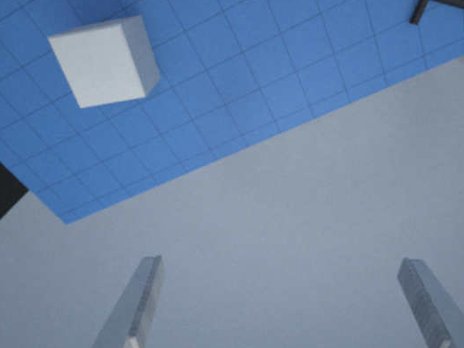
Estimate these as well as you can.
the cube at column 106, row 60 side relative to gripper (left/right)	left
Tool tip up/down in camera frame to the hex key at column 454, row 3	up
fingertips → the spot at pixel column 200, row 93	5.6 inches
